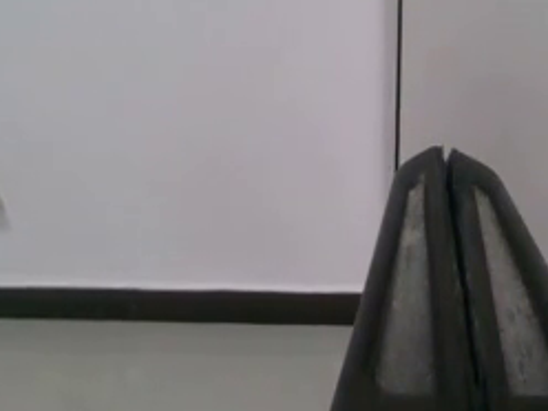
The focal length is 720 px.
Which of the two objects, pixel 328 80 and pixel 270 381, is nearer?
pixel 328 80

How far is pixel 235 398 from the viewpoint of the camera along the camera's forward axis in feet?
3.436

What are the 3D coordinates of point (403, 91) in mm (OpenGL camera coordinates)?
(93, 81, -510)

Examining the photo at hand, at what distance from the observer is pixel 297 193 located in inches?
37.99

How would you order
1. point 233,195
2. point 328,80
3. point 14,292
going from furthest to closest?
point 14,292 > point 233,195 > point 328,80

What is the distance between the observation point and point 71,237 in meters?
1.072

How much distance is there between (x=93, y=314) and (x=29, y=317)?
4.06 inches

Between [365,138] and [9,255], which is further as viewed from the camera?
[9,255]

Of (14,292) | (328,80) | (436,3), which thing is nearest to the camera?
(436,3)

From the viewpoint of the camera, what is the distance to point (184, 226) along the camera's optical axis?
103.2 cm

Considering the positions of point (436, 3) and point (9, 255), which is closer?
point (436, 3)

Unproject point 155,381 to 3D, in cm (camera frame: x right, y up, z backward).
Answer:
(-16.6, -25.5, -108.5)

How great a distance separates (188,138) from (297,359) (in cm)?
37.4

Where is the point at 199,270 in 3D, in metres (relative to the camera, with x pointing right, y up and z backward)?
(-0.104, -0.096, -1.088)

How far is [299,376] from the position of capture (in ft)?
3.472

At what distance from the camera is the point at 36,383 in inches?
43.69

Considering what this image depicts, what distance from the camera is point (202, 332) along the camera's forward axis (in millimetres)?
1139

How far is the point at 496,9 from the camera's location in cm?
46.4

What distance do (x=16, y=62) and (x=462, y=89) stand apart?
1.886 ft

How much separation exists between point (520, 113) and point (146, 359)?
758mm

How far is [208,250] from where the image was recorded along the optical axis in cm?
105.8

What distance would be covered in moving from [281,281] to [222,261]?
0.092m

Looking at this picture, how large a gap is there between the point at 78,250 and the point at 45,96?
0.263 metres
